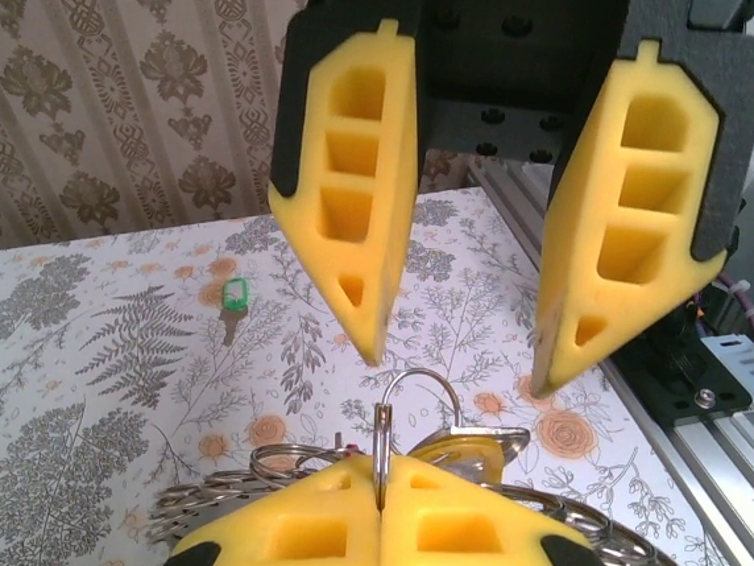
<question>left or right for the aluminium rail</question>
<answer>right</answer>
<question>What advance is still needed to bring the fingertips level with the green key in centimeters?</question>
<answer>37.1</answer>
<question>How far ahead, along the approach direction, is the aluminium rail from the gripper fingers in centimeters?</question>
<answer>20.9</answer>
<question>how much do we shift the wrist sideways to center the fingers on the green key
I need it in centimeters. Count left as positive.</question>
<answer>13.1</answer>
